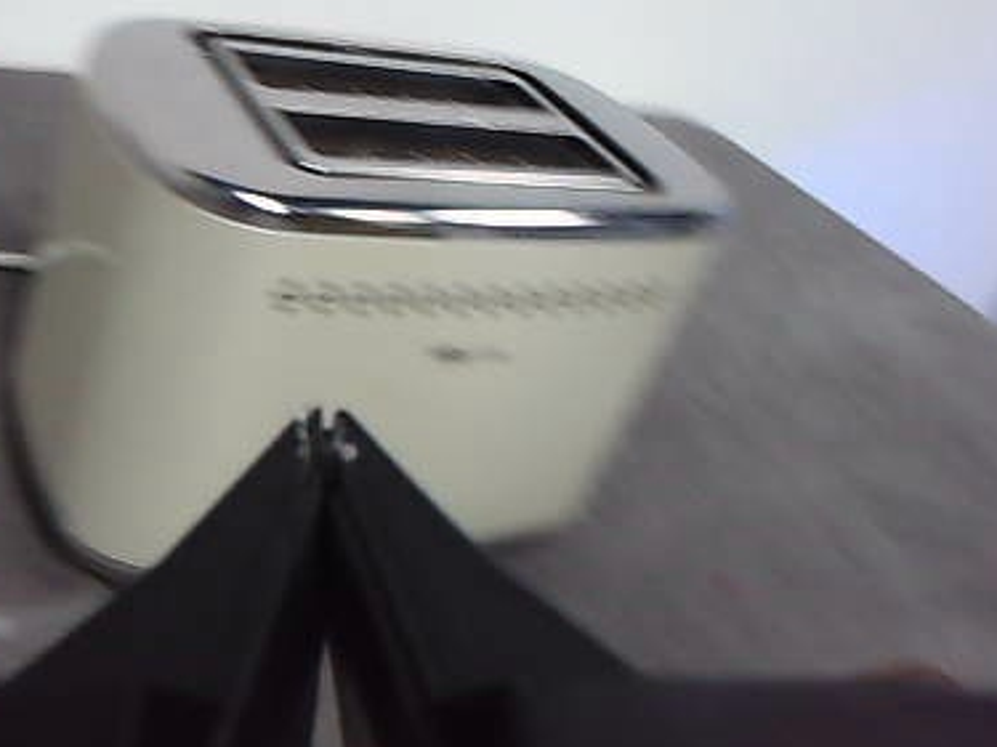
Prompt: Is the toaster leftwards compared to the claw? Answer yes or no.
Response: No.

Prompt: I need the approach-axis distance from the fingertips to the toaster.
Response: Around 24.9 centimetres.

